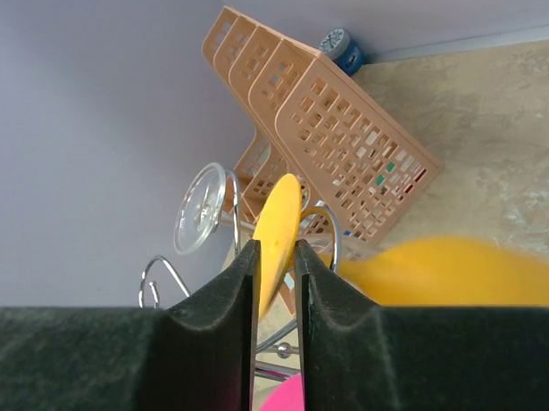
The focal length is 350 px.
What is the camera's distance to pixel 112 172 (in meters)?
0.693

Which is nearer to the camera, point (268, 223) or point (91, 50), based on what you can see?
point (268, 223)

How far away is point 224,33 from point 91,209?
41.5 cm

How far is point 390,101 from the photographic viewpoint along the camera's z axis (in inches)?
23.99

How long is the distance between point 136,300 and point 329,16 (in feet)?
2.327

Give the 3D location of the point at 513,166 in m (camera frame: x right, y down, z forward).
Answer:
(0.297, -0.049, 0.426)

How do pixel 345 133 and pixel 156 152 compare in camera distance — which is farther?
pixel 156 152

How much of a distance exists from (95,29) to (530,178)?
0.715 metres

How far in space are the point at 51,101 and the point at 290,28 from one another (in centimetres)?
48.1

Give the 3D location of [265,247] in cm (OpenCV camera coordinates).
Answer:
(-0.5, 2.2, 18.4)

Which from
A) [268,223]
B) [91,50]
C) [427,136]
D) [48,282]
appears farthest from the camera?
[48,282]

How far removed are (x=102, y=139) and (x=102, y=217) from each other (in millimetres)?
155

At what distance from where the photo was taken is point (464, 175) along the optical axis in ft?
1.539

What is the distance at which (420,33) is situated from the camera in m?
0.583

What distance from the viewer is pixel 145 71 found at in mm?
681

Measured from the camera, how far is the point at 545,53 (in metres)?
0.443

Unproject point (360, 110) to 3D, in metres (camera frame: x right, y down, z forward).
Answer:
(0.094, -0.104, 0.382)

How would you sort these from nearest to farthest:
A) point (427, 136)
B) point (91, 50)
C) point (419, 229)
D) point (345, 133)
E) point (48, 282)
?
point (345, 133) < point (419, 229) < point (427, 136) < point (91, 50) < point (48, 282)

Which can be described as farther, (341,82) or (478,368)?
(341,82)

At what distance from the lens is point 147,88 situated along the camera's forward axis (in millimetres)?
691

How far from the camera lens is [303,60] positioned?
410 millimetres

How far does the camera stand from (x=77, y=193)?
66.7cm

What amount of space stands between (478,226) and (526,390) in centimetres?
46.8
